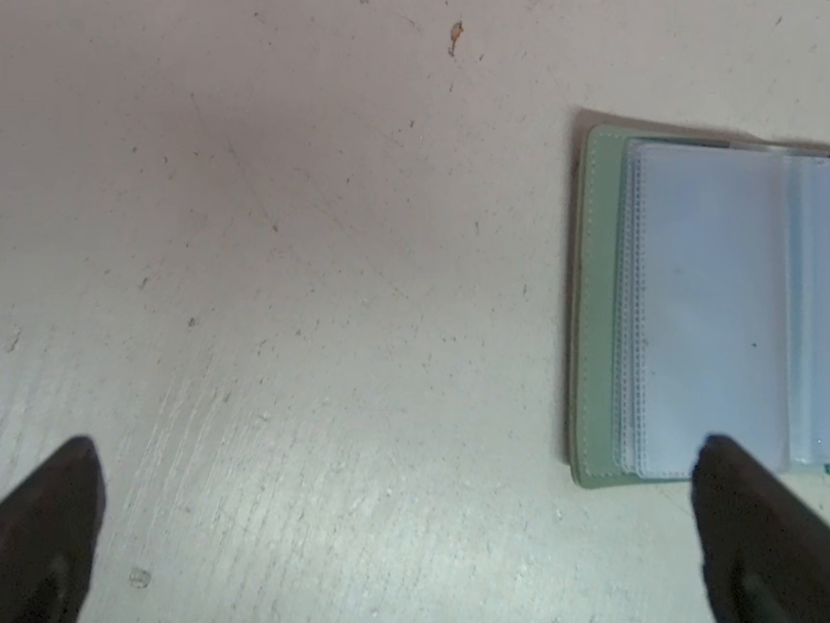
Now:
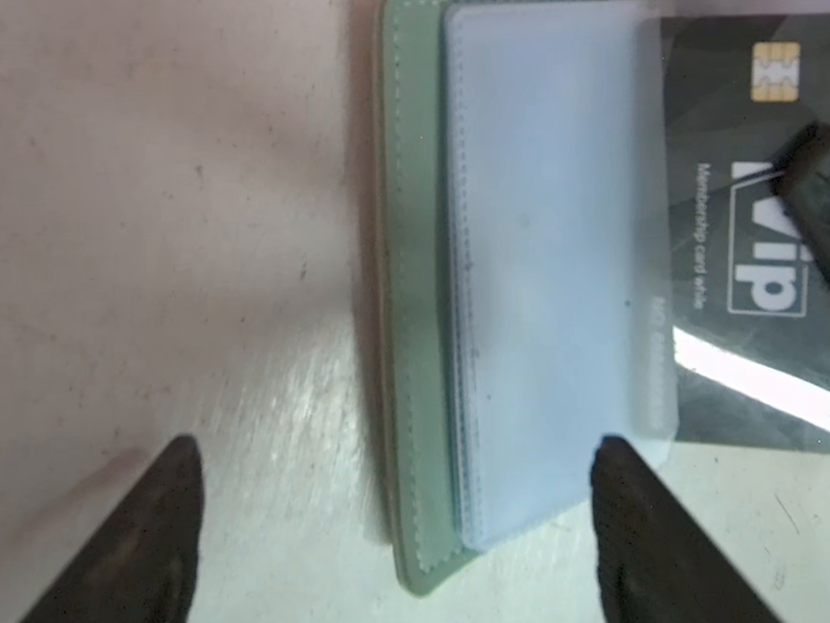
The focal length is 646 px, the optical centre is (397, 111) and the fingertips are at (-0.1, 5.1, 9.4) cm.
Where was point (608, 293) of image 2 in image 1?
[740, 332]
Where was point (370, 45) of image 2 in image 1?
[578, 156]
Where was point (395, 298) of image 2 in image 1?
[584, 303]
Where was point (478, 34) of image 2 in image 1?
[651, 157]
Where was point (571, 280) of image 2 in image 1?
[713, 315]
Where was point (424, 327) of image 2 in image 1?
[602, 320]
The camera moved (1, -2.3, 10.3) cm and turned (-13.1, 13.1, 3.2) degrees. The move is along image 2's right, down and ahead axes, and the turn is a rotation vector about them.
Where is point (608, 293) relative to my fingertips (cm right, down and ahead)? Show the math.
Match in image 1: (740, 332)
Lens distortion: small, but non-square pixels can throw off triangulation
Estimated depth ≈ 13.7 cm
Right of the camera ≈ 4.5 cm
Down from the camera ≈ 3.6 cm
From the fingertips = (right, down, depth) - fingertips = (4.5, 3.6, 13.7) - (-0.1, 5.1, 9.4) = (4.6, -1.5, 4.3) cm
Would closing now pinch that exact spot? no
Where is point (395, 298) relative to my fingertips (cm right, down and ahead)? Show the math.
Match in image 1: (584, 303)
Lens distortion: small, but non-square pixels can throw off triangulation
Estimated depth ≈ 12.0 cm
Right of the camera ≈ 0.0 cm
Down from the camera ≈ 3.3 cm
From the fingertips = (right, down, depth) - fingertips = (0.0, 3.3, 12.0) - (-0.1, 5.1, 9.4) = (0.1, -1.8, 2.6) cm
Would closing now pinch that exact spot? no
